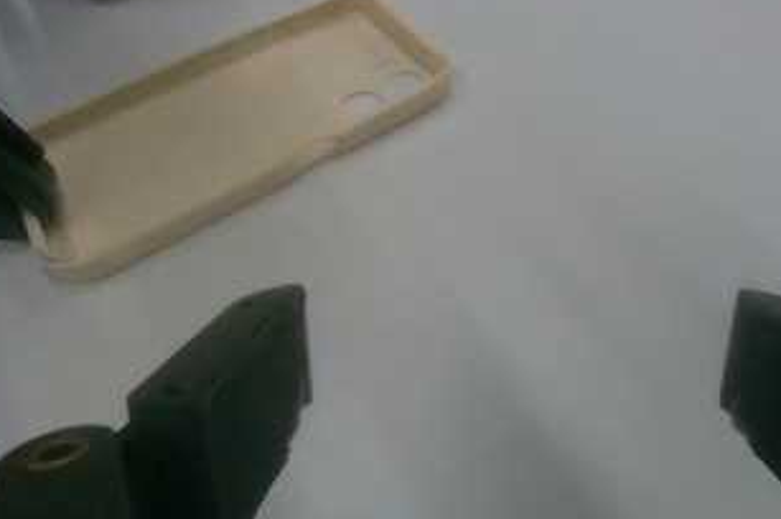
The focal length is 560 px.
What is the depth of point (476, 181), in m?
0.211
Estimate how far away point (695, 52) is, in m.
0.248
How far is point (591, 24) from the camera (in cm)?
26.0
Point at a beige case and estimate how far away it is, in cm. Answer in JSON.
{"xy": [204, 133], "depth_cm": 22.6}
